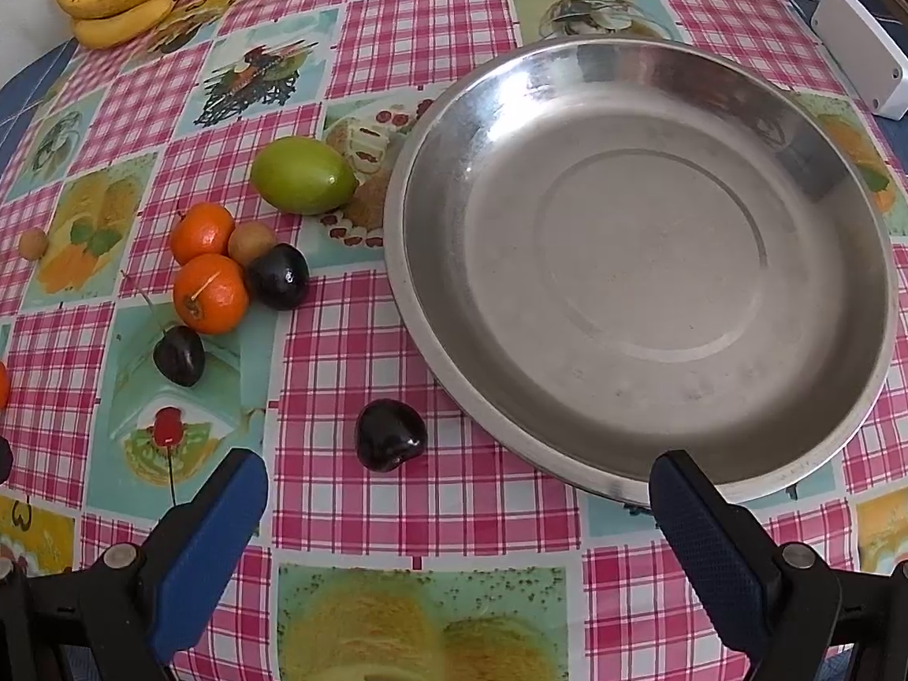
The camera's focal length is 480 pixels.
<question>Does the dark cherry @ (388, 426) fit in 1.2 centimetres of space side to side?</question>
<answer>no</answer>
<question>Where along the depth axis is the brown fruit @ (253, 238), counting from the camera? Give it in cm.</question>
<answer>roughly 21.6 centimetres</answer>
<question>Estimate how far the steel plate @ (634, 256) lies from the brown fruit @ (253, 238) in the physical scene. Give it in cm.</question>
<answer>roughly 18.0 centimetres</answer>
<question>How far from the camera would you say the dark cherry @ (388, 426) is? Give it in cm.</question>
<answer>roughly 17.4 centimetres</answer>
